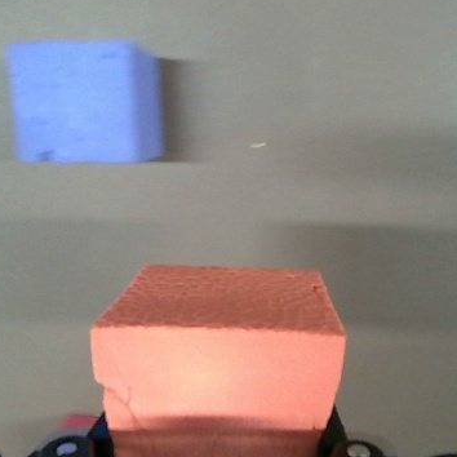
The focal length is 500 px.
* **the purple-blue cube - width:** 7.6cm
